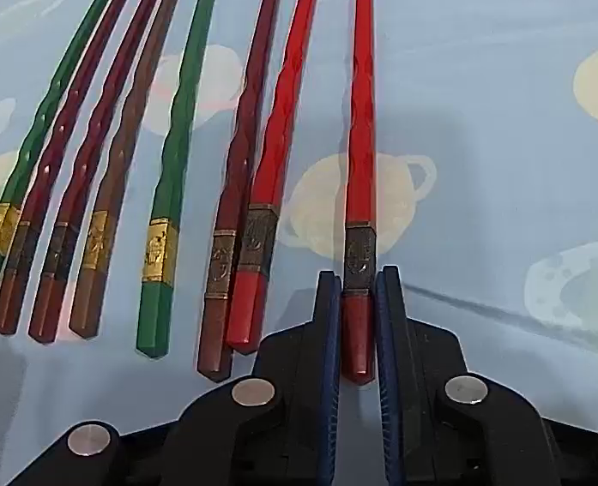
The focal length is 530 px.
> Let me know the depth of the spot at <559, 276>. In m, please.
About 0.118 m.
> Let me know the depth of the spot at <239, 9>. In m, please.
About 0.194 m.
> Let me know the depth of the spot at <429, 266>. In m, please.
About 0.130 m.
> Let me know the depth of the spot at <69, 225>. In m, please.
About 0.168 m.
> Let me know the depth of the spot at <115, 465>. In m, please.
About 0.065 m.
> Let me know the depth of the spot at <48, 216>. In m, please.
About 0.177 m.
